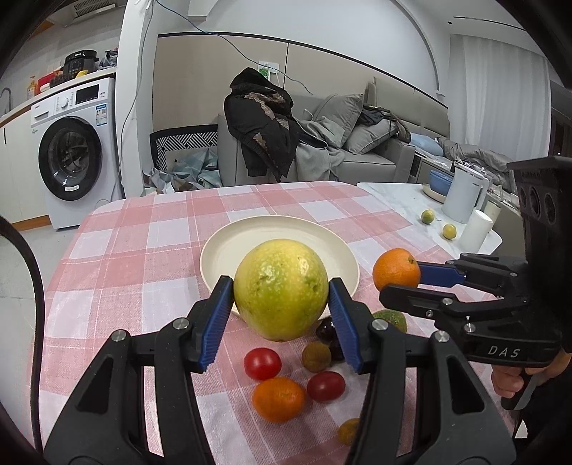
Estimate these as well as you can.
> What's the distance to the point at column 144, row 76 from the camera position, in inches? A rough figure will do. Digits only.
33
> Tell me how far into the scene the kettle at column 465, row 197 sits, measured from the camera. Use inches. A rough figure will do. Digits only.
25
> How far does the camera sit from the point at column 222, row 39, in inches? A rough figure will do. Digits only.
44
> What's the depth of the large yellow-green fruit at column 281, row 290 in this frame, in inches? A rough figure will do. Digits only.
4
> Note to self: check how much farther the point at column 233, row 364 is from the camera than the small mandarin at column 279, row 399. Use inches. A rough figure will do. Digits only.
2
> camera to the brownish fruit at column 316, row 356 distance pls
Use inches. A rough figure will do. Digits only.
6
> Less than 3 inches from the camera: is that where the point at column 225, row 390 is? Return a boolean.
false
